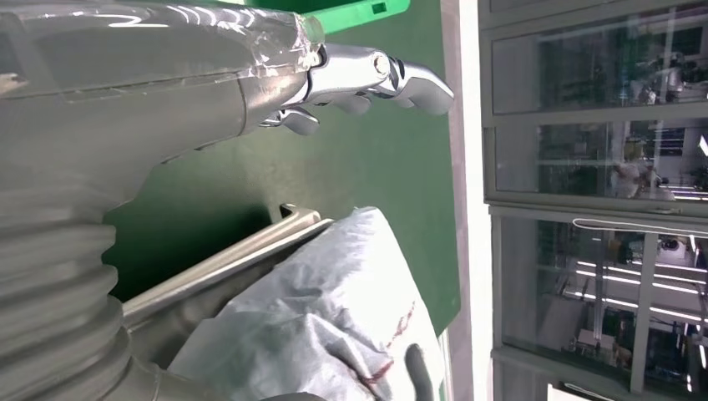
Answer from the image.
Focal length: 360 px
(1) Report the depth value at pixel (x=139, y=205).
Options: 7 inches | 12 inches
Solution: 12 inches
(2) What distance separates pixel (x=421, y=119) from the camera?
Options: 24 inches | 4 inches | 7 inches | 13 inches
Solution: 24 inches
(3) Judging from the image, how far is pixel (x=139, y=205) from pixel (x=421, y=119)?
Options: 36 inches | 18 inches
Solution: 18 inches
